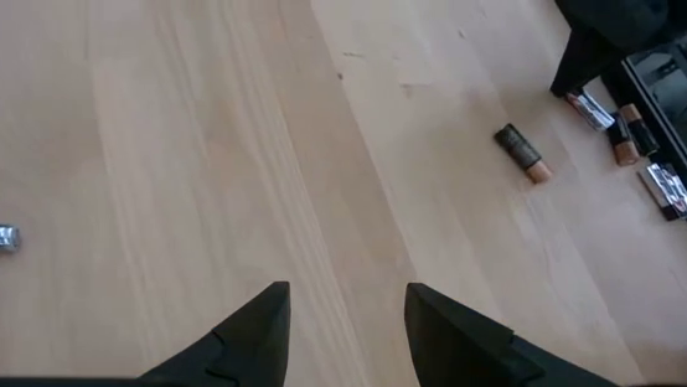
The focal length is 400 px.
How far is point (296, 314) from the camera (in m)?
0.18
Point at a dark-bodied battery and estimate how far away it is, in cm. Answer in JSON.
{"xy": [510, 138], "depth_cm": 28.4}
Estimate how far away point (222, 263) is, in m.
0.18
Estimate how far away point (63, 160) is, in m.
0.17
